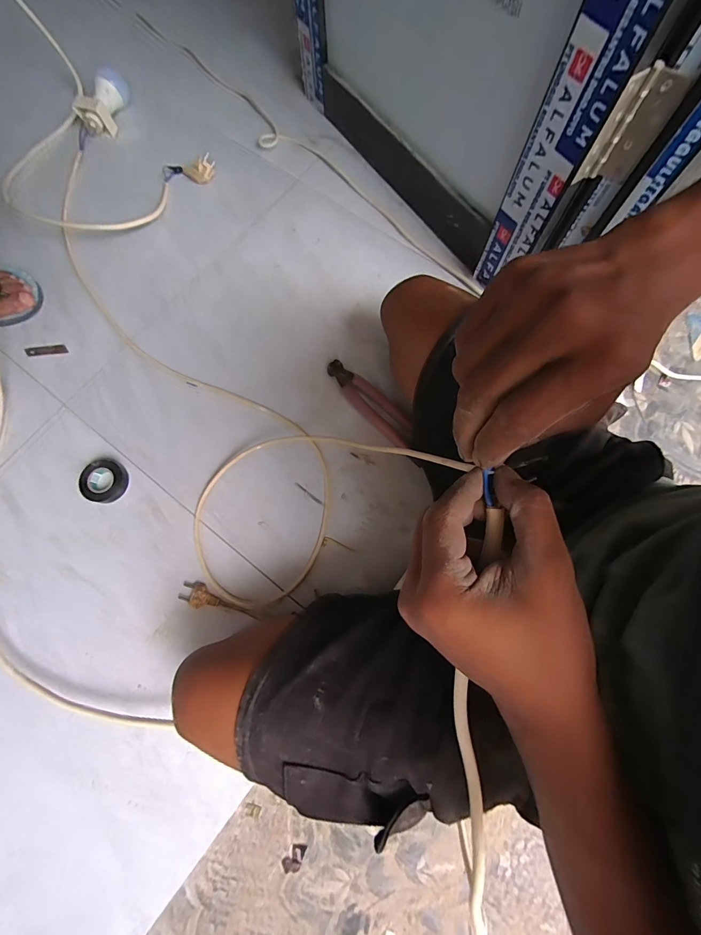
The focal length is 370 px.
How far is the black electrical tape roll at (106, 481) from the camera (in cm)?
57.1
